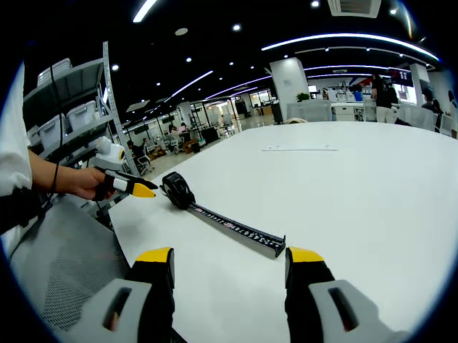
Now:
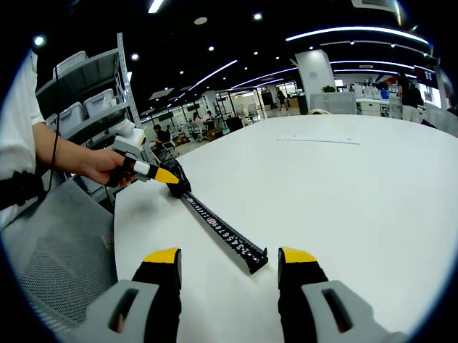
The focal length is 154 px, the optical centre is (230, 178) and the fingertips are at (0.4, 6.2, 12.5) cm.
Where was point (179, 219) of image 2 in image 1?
[192, 228]
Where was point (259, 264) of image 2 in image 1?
[281, 249]
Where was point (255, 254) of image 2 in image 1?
[276, 241]
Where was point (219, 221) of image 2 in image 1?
[235, 224]
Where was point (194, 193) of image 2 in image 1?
[199, 203]
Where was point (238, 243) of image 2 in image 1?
[259, 237]
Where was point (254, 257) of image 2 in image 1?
[276, 244]
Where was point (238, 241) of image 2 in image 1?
[259, 236]
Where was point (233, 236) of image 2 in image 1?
[253, 233]
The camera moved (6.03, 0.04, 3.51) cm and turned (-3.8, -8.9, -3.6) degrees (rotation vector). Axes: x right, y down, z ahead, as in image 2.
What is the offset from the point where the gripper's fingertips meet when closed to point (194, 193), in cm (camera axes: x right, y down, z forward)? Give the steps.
In image 1: (199, 203)
Lens distortion: small
Without the rotation = (199, 203) rotated by (3.8, 8.9, 3.6) degrees = (222, 191)
Shift in x = 222 - 194 = 28 px
Pixels from centre = 222 - 230 = -8 px
Depth = (focal length * move right - pixels from centre * move ahead) / shift = (154 * 6.03 - (-8) * 3.51) / 28 = (928.62 - (-28.08)) / 28 = 956.7 / 28 = 34.2 cm
Right of the camera = (x - centre x) * depth / focal length = (194 - 230) * 34.2 / 154 = -8.0 cm
Down from the camera = (y - centre y) * depth / focal length = (193 - 178) * 34.2 / 154 = 3.3 cm
Offset = (right, down, depth) - fingertips = (-8.0, 3.3, 34.2) - (0.4, 6.2, 12.5) = (-8.4, -2.9, 21.7) cm
Is that point where the fingertips would close? no
